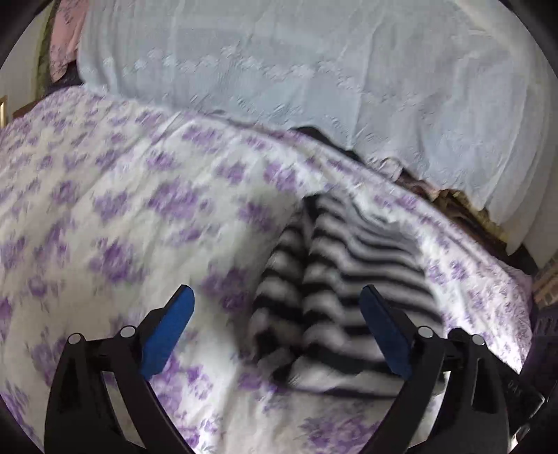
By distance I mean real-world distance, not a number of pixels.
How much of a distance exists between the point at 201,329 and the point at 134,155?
25.6cm

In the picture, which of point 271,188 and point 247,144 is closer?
point 271,188

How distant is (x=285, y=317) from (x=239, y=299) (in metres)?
0.045

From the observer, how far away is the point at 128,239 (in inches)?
6.27

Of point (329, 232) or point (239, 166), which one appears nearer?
point (329, 232)

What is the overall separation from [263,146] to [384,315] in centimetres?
32.9

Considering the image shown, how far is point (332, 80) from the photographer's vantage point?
1.290 feet

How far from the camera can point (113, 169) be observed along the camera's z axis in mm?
211

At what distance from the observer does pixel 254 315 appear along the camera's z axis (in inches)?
5.50

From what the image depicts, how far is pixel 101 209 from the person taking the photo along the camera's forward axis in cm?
16.9

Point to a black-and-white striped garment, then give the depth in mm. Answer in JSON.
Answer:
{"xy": [335, 289], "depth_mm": 147}

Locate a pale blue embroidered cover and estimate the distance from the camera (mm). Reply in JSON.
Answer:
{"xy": [279, 70], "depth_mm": 391}

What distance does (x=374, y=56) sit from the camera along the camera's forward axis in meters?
0.332

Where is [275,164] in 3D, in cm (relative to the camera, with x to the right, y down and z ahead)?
(-0.1, -10.1, 32.6)

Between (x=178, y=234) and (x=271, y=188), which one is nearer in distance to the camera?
(x=178, y=234)

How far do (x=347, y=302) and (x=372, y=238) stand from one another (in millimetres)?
106

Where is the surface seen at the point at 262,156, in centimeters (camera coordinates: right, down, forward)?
(-2.1, -11.6, 32.9)

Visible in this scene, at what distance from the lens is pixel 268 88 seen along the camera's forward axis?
0.422 m

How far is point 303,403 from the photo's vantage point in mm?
115

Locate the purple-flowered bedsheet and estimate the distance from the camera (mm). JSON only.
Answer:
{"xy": [105, 196], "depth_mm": 182}
